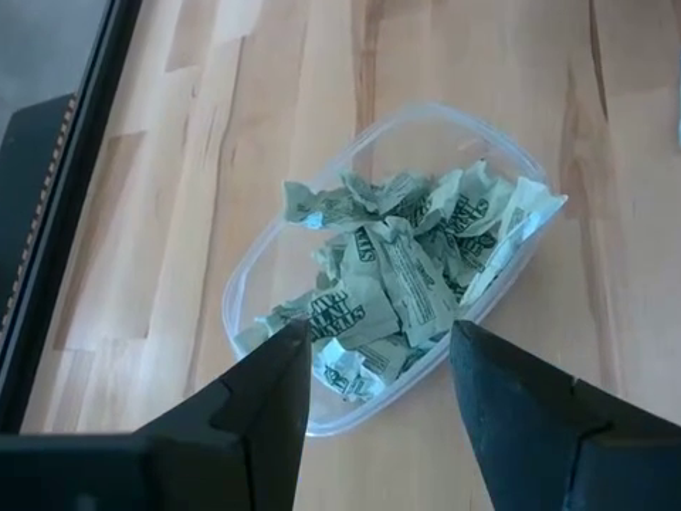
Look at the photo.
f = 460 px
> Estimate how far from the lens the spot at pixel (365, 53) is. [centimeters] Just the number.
29.2
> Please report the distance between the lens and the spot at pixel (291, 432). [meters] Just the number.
0.081
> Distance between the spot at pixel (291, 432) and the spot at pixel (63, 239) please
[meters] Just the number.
0.330
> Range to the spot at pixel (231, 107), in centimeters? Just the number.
32.4
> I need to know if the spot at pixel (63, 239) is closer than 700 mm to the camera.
yes
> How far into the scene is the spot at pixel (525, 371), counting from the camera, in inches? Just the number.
3.0
